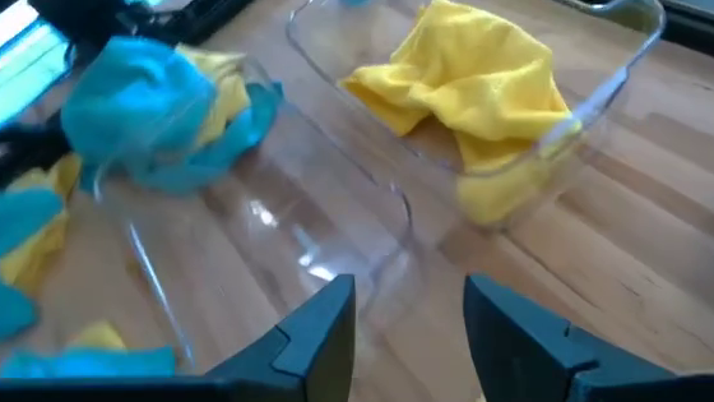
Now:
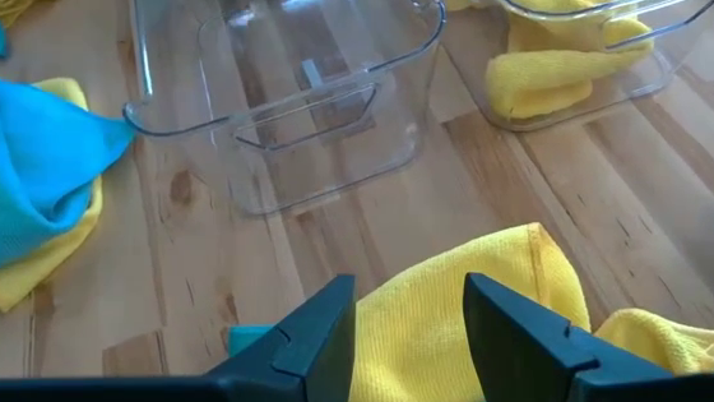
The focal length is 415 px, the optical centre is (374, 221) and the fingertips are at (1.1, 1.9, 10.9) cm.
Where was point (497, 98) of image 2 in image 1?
[476, 214]
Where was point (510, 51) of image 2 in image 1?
[472, 173]
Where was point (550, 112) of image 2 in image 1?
[523, 203]
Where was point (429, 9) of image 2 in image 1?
[393, 190]
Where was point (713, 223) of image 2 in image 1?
[703, 255]
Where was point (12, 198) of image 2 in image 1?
out of view
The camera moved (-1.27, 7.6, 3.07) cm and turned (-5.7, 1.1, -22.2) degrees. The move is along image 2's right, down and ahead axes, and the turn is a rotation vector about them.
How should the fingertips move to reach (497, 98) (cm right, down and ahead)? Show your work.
Match in image 1: (476, 214)
Lens distortion: small
With the camera's turn undone = (476, 214) rotated by (5.7, -1.1, 22.2) degrees = (471, 211)
Disparity in y = 211 - 98 = 113 px
Pixels from centre = 211 - 221 = -10 px
Depth = (focal length × move down - pixels from centre × move ahead) / disparity = (415 × 7.6 - (-10) × 3.07) / 113 = (3154 - (-30.7)) / 113 = 3184.7 / 113 = 28.2 cm
Right of the camera = (x - centre x) × depth / focal length = (497 - 374) × 28.2 / 415 = 8.4 cm
Down from the camera = (y - centre y) × depth / focal length = (98 - 221) × 28.2 / 415 = -8.4 cm
Offset = (right, down, depth) - fingertips = (8.4, -8.4, 28.2) - (1.1, 1.9, 10.9) = (7.3, -10.3, 17.3) cm
Between the fingers? no
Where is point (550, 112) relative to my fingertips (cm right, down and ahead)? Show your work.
Match in image 1: (523, 203)
Lens distortion: small
With the camera's turn undone = (523, 203) rotated by (5.7, -1.1, 22.2) degrees = (518, 219)
Disparity in y = 219 - 112 = 107 px
Pixels from centre = 219 - 221 = -2 px
Depth = (focal length × move down - pixels from centre × move ahead) / disparity = (415 × 7.6 - (-2) × 3.07) / 107 = (3154 - (-6.14)) / 107 = 3160.14 / 107 = 29.5 cm
Right of the camera = (x - centre x) × depth / focal length = (550 - 374) × 29.5 / 415 = 12.5 cm
Down from the camera = (y - centre y) × depth / focal length = (112 - 221) × 29.5 / 415 = -7.7 cm
Offset = (right, down, depth) - fingertips = (12.5, -7.7, 29.5) - (1.1, 1.9, 10.9) = (11.4, -9.6, 18.6) cm
Between the fingers? no
